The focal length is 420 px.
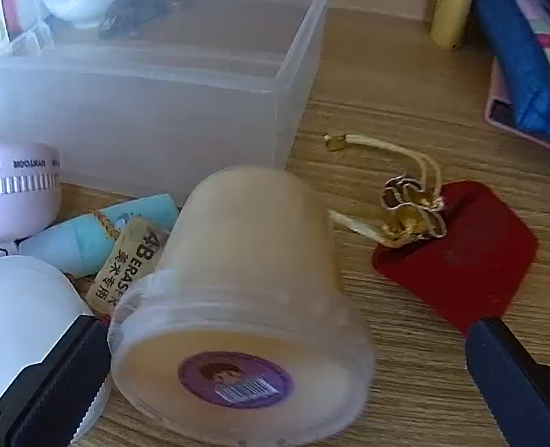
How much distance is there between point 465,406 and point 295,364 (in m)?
0.081

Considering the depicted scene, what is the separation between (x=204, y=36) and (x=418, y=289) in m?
0.236

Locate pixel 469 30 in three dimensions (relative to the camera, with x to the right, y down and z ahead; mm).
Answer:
(167, -165, 306)

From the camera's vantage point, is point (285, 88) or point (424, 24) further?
point (424, 24)

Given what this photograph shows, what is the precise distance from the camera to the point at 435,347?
5.77 inches

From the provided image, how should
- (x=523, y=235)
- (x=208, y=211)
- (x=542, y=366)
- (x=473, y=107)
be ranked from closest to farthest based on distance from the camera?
(x=542, y=366) → (x=208, y=211) → (x=523, y=235) → (x=473, y=107)

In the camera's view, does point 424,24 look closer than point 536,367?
No

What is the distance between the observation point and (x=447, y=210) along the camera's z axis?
0.167m

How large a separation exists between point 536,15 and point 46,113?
0.938 ft

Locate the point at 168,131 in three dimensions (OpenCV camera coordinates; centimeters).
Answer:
(-4.0, -3.5, 15.3)

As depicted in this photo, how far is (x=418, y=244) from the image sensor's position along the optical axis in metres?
0.157

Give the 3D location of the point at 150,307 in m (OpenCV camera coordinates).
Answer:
(-0.028, 0.019, 0.092)

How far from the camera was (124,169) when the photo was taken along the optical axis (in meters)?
0.180

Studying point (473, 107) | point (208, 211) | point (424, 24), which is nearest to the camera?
point (208, 211)

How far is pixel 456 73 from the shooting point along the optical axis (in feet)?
0.915

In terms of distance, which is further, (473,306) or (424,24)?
(424,24)

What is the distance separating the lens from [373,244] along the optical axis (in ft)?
0.586

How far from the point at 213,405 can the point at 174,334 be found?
0.030 metres

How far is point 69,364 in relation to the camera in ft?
0.270

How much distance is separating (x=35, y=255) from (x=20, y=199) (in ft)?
0.081

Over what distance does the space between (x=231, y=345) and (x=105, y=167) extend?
12.7cm

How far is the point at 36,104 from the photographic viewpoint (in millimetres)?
158

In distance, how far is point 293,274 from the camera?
9.8cm
